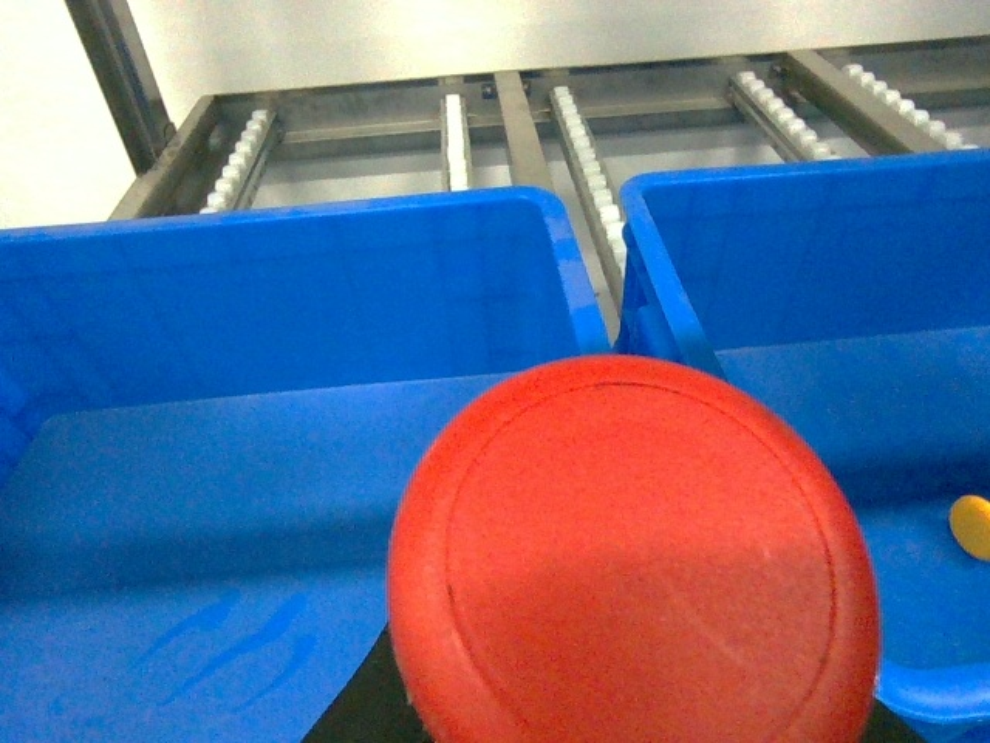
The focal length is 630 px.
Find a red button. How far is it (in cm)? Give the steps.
Location: (633, 548)
Edge pixels: (390, 549), (865, 549)
Apparent span = 865 - 390 = 475 px
Real span ≈ 5.2 cm
Distance = focal length × real span / apparent span = 630 × 5.2 / 475 = 6.9 cm
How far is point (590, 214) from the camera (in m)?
0.741
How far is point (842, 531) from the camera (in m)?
0.068
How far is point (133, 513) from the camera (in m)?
0.428
